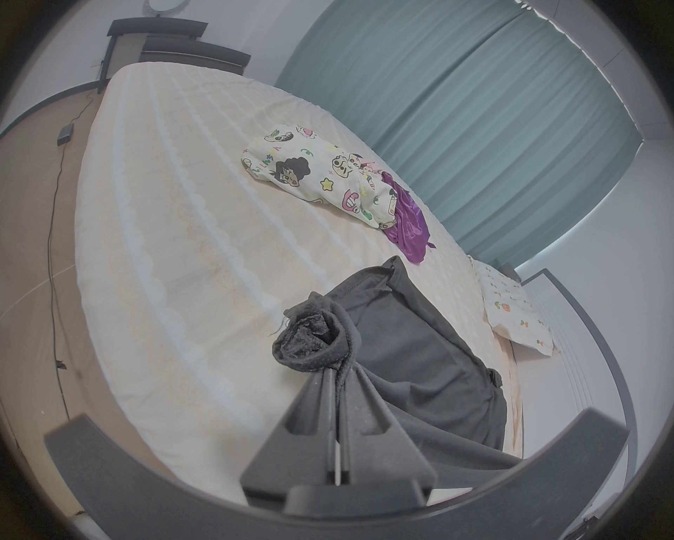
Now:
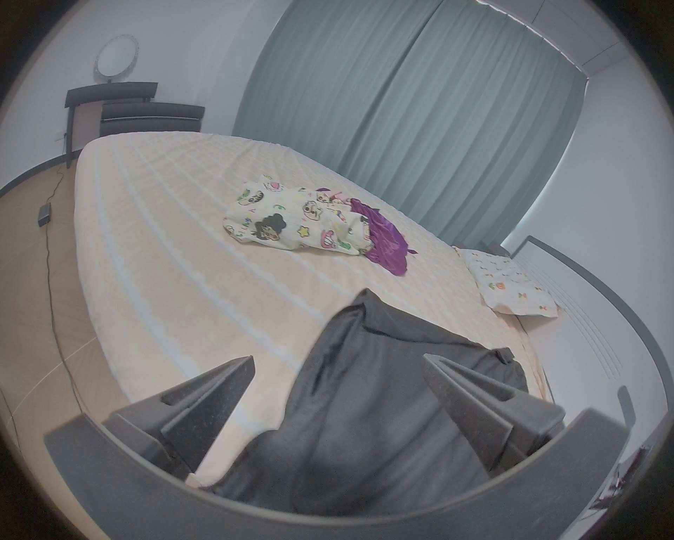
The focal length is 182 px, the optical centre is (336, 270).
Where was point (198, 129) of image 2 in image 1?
[239, 73]
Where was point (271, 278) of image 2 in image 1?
[279, 223]
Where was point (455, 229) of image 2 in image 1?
[475, 239]
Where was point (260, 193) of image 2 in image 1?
[290, 134]
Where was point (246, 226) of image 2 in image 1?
[265, 164]
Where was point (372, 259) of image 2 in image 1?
[390, 237]
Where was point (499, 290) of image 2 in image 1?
[504, 311]
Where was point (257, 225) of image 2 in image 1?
[278, 165]
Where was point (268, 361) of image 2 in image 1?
[249, 310]
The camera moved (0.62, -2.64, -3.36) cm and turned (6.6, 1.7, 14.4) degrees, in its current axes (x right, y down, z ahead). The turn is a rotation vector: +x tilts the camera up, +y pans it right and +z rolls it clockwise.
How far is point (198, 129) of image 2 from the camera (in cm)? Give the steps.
Same point in image 1: (239, 73)
Lens distortion: too large to triangulate
Depth ≈ 148.5 cm
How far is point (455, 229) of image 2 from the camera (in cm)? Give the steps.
Same point in image 1: (475, 239)
Lens distortion: too large to triangulate
Depth ≈ 141.2 cm
